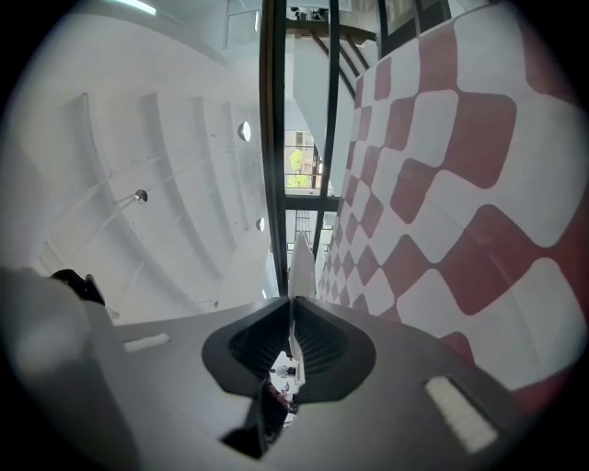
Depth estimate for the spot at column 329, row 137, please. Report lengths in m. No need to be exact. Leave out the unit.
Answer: 0.45
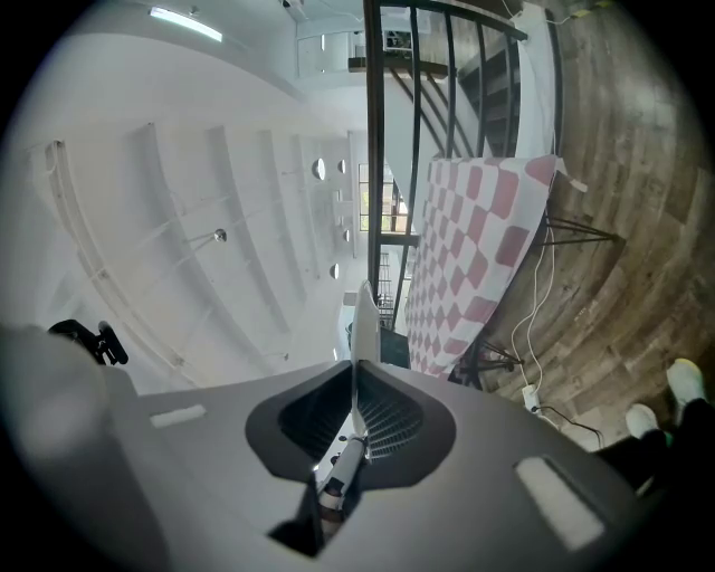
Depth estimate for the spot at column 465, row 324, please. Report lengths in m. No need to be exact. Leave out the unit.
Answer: 0.44
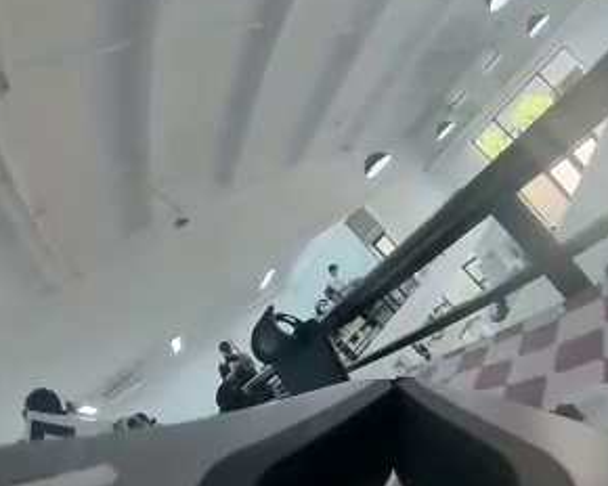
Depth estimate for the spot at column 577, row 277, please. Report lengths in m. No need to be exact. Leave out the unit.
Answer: 0.49
